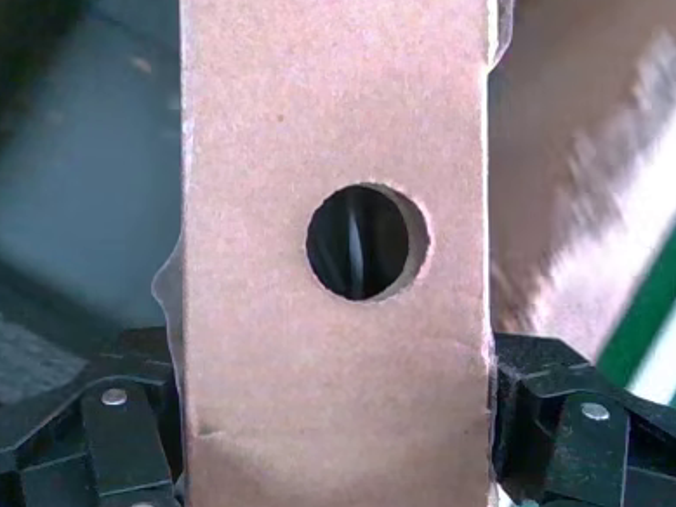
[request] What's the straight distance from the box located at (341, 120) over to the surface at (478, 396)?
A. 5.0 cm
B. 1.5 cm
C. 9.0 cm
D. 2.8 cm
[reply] A. 5.0 cm
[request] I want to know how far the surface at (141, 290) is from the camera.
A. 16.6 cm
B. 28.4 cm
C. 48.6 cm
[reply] C. 48.6 cm
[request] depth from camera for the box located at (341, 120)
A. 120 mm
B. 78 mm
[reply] A. 120 mm
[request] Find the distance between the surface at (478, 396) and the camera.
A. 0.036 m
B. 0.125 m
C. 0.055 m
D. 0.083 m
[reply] B. 0.125 m
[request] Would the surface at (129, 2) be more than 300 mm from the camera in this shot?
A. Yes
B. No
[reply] A. Yes
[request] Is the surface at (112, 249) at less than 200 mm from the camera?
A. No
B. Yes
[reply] A. No
